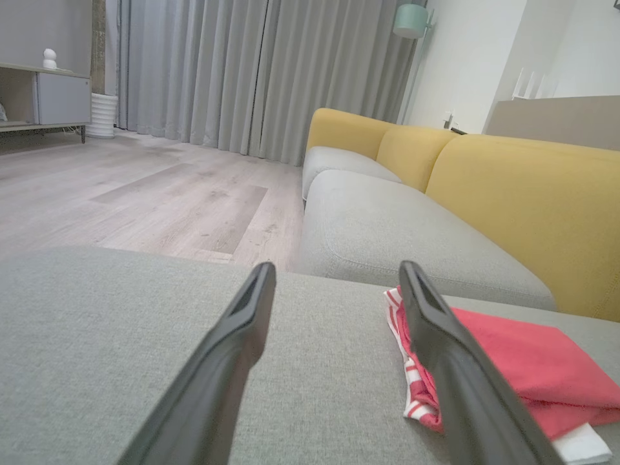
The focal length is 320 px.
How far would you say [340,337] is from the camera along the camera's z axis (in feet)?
0.985

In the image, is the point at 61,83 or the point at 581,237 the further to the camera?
the point at 61,83

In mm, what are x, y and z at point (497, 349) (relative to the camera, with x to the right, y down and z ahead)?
(166, 104, 261)

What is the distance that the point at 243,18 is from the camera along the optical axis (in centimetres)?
321.8

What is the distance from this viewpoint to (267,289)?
0.094 meters

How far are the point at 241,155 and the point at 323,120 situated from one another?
1132mm

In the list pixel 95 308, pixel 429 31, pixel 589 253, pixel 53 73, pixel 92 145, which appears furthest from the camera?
pixel 429 31

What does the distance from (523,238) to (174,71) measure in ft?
11.835

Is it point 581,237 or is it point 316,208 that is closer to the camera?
point 581,237

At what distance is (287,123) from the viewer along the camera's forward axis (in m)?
3.539

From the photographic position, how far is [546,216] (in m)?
0.810

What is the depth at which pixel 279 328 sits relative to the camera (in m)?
0.300

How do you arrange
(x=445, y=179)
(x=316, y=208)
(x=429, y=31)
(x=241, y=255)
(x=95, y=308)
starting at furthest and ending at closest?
1. (x=429, y=31)
2. (x=445, y=179)
3. (x=241, y=255)
4. (x=316, y=208)
5. (x=95, y=308)

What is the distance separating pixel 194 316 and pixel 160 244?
3.439 ft

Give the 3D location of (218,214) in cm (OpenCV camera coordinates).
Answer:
(-46.8, -9.0, 166.8)

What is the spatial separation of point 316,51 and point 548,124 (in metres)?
2.651

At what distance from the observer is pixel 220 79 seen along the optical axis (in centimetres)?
339.1

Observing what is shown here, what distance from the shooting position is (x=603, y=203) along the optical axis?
2.151 feet

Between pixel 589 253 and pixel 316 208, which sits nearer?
pixel 589 253

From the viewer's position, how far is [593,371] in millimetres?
248

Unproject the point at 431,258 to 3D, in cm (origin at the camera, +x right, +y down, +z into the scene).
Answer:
(25.9, 5.4, 65.7)

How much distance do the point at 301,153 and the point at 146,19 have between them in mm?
1963

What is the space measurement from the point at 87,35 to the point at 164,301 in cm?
337.4
